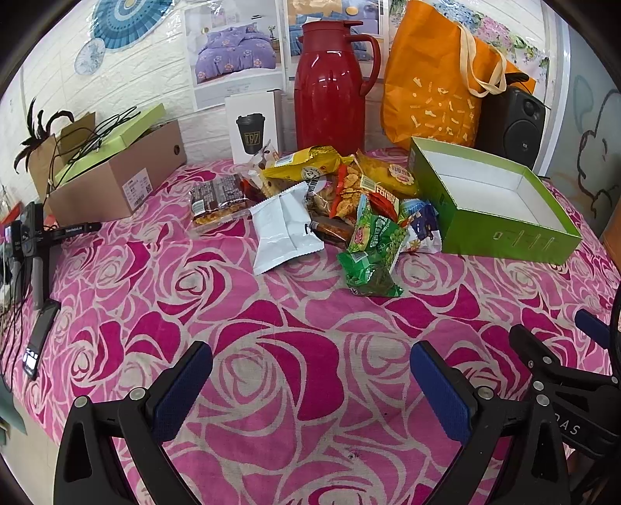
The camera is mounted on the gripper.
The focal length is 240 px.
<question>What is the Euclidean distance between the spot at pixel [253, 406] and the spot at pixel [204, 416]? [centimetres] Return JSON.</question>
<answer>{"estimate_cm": 4.3}</answer>
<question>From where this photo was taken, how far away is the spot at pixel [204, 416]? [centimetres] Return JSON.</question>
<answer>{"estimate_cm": 14.8}</answer>
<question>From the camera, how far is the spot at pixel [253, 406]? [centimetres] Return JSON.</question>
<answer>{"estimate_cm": 15.5}</answer>
